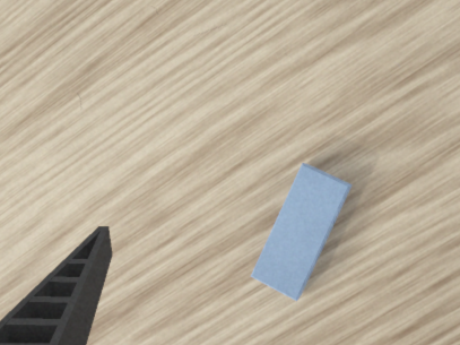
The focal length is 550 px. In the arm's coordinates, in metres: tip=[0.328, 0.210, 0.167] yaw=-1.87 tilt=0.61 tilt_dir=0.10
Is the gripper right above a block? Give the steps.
Block: at (301, 231)
Spot straight below the gripper: (330, 212)
Error right in the image ≈ -0.013 m
Error up in the image ≈ -0.009 m
Image right, in the arm's axes = (cos(yaw), sin(yaw)) = (cos(-1.87), sin(-1.87)) = (-0.295, -0.956)
Image up, in the arm's axes = (-sin(yaw), cos(yaw)) = (0.956, -0.295)
Move = error right * image right + error up * image up = -0.013 * (-0.295, -0.956) + (-0.009) * (0.956, -0.295) = (-0.005, 0.015) m
Goal = tip + move = (0.328, 0.210) + (-0.005, 0.015) = (0.323, 0.225) m
Distance to move = sqrt((-0.005)^2 + 0.015^2) = 0.016 m
Lined up (within 0.02 m)? 0.016 < 0.02, so yes
